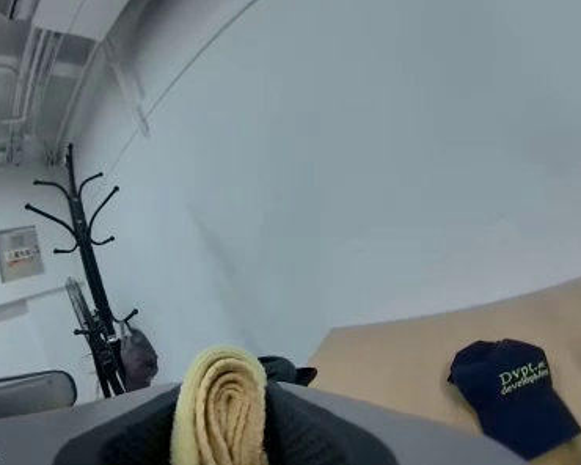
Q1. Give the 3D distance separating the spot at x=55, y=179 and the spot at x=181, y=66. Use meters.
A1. 2.540

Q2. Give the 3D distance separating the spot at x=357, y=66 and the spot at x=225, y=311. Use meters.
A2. 1.238

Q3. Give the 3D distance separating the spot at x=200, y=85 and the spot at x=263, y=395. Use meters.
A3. 1.400

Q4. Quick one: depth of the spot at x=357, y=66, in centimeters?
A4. 80.0

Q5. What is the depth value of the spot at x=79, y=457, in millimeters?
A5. 26

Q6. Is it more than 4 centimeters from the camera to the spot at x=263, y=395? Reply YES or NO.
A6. YES

